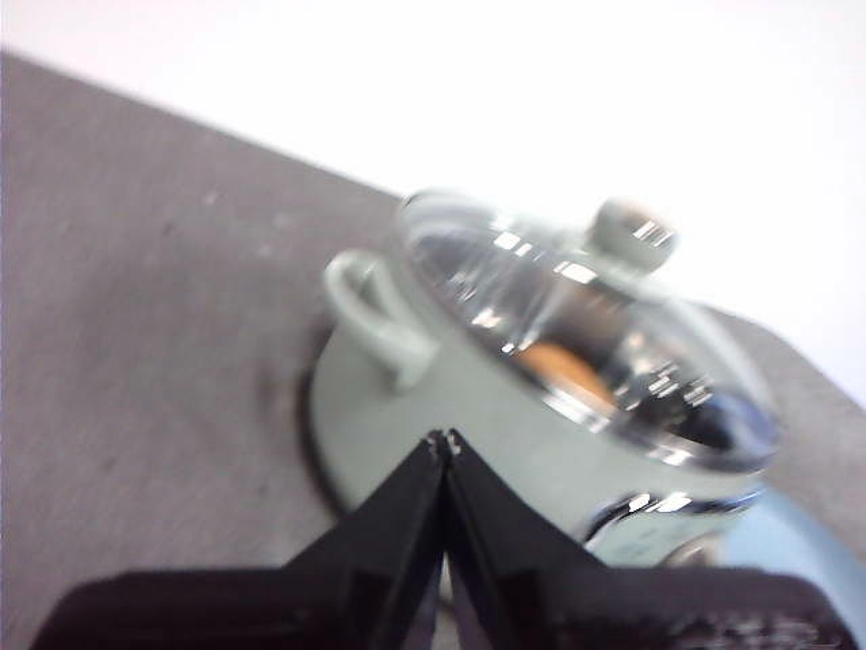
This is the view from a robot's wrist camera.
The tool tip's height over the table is 0.167m.
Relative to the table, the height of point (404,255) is 0.139m.
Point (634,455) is 0.130m above the table.
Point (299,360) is 0.000m above the table.
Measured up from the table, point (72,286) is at 0.000m.
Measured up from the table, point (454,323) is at 0.136m.
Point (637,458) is 0.129m above the table.
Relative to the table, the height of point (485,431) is 0.108m.
